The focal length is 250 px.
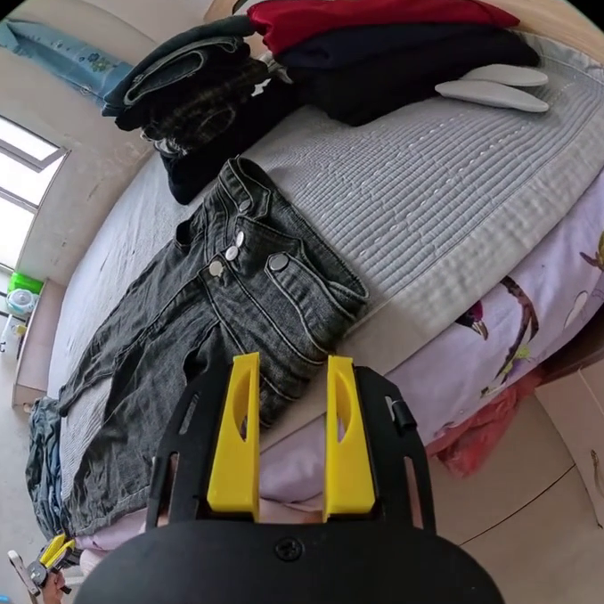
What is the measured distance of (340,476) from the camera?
0.188 ft

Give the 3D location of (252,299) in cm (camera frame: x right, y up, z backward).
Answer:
(-4.9, 0.3, -24.4)

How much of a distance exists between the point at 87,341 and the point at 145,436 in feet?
2.144

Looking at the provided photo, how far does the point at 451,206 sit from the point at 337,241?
0.112 meters

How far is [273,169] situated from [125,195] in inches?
68.08

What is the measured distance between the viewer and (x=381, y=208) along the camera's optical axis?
0.230m

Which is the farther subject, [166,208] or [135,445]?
[166,208]

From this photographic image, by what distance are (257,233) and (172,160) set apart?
425 millimetres

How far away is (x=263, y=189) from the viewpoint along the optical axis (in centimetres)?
33.9

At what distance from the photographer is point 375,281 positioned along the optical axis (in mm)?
206

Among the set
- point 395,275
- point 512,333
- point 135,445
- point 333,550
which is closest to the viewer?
point 333,550

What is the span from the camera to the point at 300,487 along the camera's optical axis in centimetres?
18.0

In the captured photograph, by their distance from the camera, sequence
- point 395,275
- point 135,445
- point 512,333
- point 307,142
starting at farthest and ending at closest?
point 307,142 > point 135,445 > point 395,275 > point 512,333

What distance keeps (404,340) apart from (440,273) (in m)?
0.062

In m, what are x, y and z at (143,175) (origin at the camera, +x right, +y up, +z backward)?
(-0.958, 0.833, -1.303)

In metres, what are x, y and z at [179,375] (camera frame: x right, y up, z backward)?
(-0.137, -0.077, -0.249)

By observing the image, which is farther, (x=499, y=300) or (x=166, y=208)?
(x=166, y=208)

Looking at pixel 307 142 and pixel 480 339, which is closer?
pixel 480 339

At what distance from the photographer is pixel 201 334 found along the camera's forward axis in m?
0.251

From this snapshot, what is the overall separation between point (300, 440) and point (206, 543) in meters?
0.165

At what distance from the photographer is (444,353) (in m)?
0.164

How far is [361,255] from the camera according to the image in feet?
0.733

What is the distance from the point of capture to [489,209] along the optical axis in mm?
176
